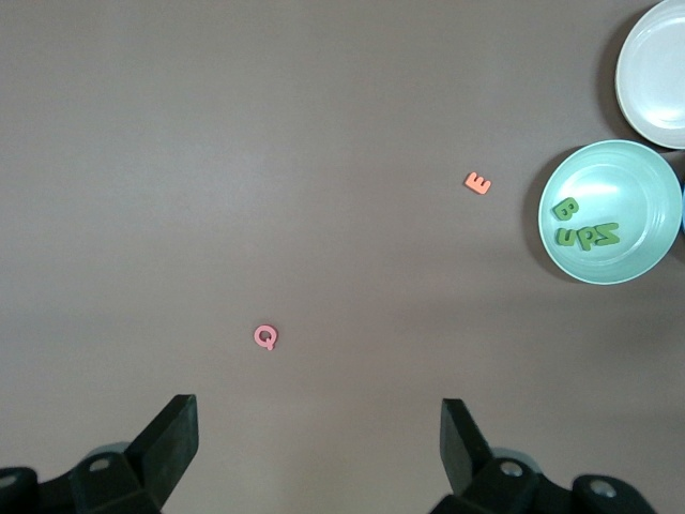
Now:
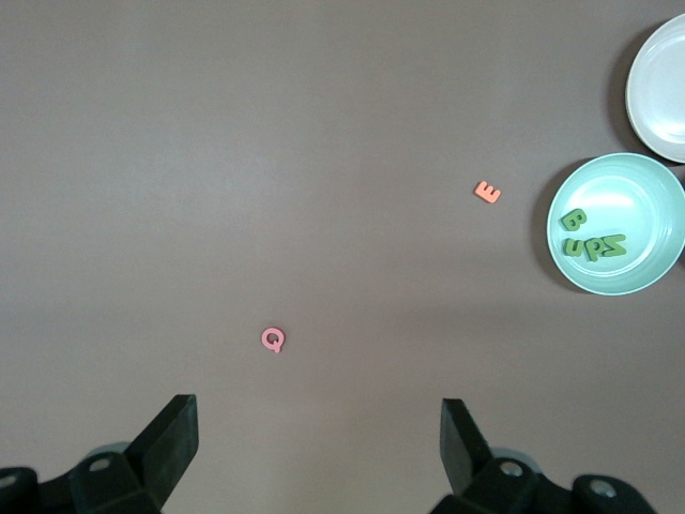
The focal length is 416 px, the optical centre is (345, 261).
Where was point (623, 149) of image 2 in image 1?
[614, 136]
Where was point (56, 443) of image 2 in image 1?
[53, 445]
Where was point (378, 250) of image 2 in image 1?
[369, 244]
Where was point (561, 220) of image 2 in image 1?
[553, 209]
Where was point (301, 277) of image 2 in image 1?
[292, 274]
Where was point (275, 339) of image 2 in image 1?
[268, 337]
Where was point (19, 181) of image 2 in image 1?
[7, 184]
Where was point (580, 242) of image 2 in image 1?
[573, 231]
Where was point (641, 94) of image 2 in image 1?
[631, 80]
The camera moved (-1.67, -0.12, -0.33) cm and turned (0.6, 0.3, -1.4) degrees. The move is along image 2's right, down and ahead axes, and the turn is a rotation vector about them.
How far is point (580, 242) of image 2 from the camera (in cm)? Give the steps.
In image 1: (573, 231)
Lens distortion: small
Without the rotation = (573, 231) rotated by (-0.6, -0.3, 1.4) degrees = (571, 241)
Parallax in x = 571 - 580 = -9 px, too small to triangulate
Estimated depth ≈ 59.7 cm
